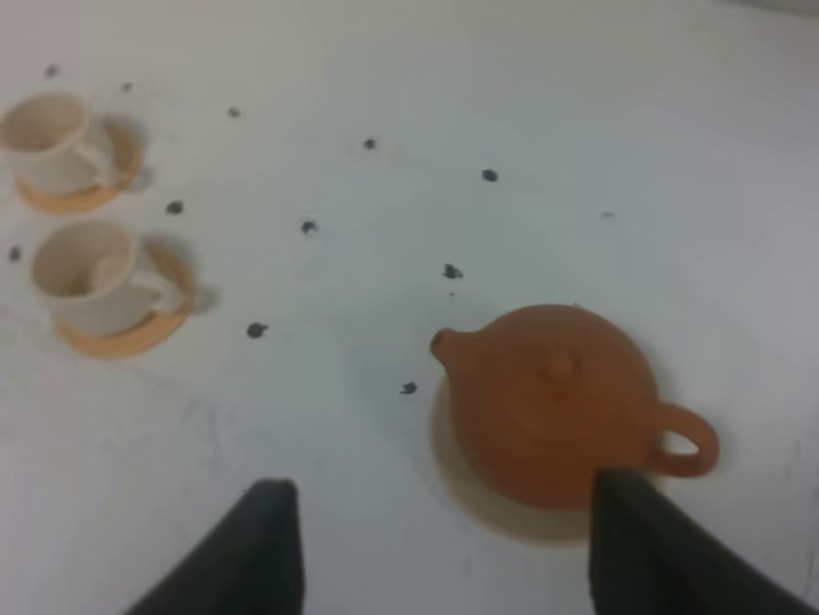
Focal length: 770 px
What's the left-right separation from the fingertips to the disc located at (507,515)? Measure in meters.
0.040 meters to the right
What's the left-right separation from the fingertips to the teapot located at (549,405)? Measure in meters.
0.051 meters to the right
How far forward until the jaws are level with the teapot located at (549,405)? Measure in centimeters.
16.1 centimeters
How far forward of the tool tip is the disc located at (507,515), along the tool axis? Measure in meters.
0.182 meters
